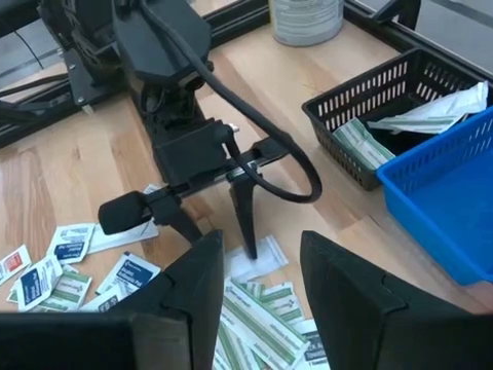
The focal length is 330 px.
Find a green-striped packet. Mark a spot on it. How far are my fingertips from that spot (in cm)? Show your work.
Where the fingertips would meet: at (264, 241), depth ≈ 10.9 cm
Green-striped packet: at (264, 332), depth ≈ 27.4 cm
Ahead = object depth - fingertip depth = 27.4 - 10.9 = 16.5 cm
Right of the fingertips ≈ 1.6 cm
Down from the fingertips ≈ 10.3 cm
Straight-line distance = √(ahead² + right² + down²) = √(16.5² + 1.6² + 10.3²) = 19.5 cm
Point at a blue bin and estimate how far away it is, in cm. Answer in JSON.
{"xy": [471, 185], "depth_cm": 30.8}
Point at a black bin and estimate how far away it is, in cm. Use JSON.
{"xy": [414, 78], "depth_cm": 37.4}
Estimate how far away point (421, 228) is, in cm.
25.9
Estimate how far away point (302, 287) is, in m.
0.290
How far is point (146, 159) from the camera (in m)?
0.425
